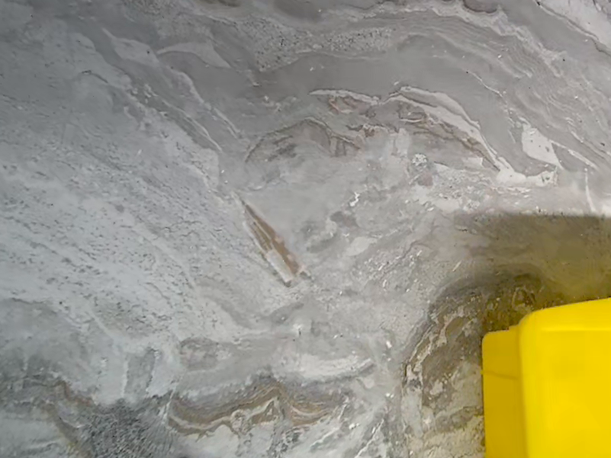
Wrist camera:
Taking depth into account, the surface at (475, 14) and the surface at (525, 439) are 262 millimetres apart.
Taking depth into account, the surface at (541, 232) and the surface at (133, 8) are 274 millimetres apart.
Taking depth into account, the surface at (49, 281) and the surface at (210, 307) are 74 millimetres apart.
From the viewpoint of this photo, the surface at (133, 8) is 325 millimetres away.
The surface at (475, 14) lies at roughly 339 millimetres from the camera.
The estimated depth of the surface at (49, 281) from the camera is 298 millimetres.
